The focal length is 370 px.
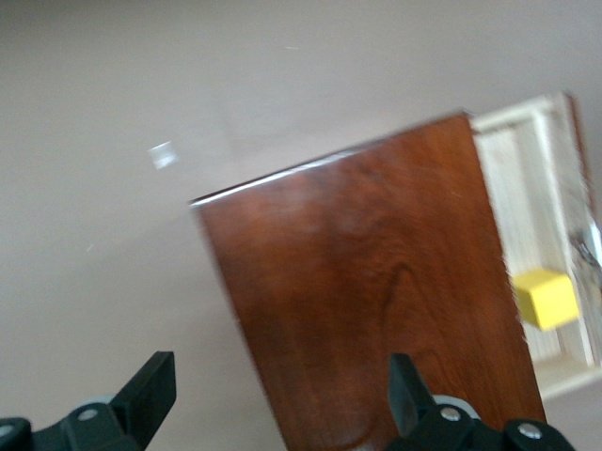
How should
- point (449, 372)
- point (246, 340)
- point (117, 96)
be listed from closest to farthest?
point (246, 340) → point (449, 372) → point (117, 96)

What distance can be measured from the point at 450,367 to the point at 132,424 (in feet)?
1.044

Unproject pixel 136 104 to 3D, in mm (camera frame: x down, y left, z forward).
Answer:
(-168, 225, 488)

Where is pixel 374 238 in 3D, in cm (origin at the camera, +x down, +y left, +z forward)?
(0.8, -6.4, 32.9)

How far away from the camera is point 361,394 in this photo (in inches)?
13.66

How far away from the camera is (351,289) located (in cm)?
33.3

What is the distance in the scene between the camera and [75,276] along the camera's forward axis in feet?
1.661

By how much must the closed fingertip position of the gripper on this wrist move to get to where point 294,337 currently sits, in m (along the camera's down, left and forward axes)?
(0.037, -0.002, 0.168)

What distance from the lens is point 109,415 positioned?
0.108m

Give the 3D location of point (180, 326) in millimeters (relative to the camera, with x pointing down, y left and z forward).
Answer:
(141, 180, 529)

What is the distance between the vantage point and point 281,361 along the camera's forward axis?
1.096ft

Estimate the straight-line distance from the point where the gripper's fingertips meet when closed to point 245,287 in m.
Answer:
0.164

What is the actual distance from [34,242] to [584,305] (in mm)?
702

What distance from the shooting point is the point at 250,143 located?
50.9 cm

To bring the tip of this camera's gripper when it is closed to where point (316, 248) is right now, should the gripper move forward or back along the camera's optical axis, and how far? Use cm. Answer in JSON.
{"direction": "forward", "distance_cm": 16.0}

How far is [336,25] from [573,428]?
756mm

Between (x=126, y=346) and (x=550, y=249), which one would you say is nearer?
(x=550, y=249)

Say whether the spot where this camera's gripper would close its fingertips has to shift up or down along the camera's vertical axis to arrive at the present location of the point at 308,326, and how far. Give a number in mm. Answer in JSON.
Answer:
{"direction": "down", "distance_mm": 26}

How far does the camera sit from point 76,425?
0.102m

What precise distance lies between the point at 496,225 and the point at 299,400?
24.6 cm

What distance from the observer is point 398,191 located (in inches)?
12.84

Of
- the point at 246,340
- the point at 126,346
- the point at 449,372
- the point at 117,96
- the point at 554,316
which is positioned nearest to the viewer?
the point at 246,340

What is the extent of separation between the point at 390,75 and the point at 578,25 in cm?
29.1

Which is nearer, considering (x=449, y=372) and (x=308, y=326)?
(x=308, y=326)

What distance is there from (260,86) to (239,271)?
0.972 feet

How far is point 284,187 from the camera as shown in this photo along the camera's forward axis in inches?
12.43
